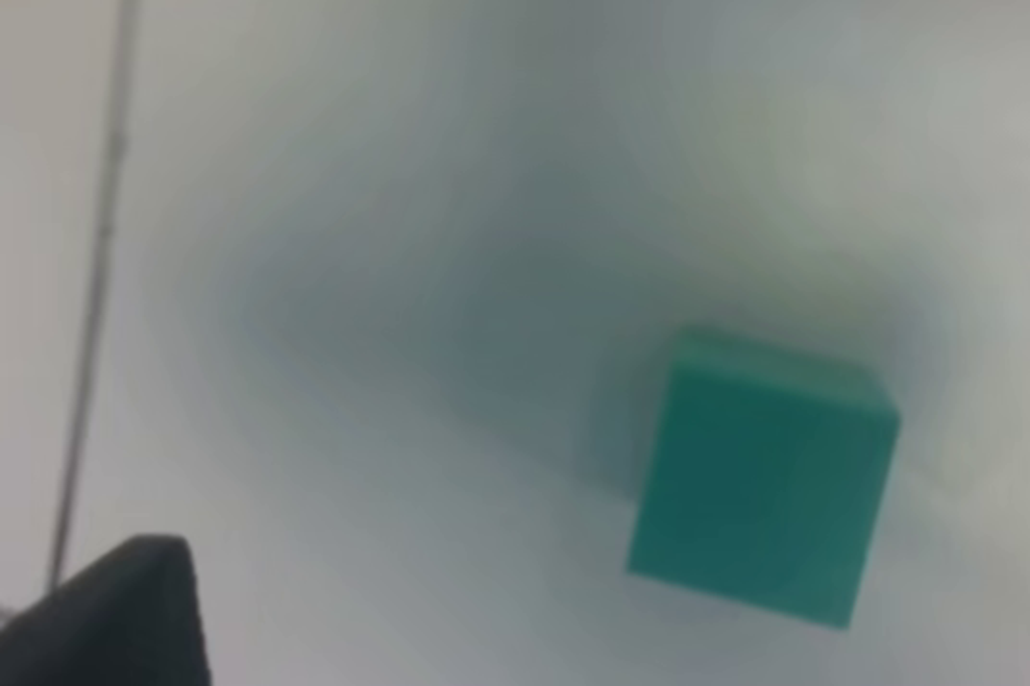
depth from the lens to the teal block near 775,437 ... 20.0 cm
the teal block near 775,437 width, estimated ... 3.9 cm
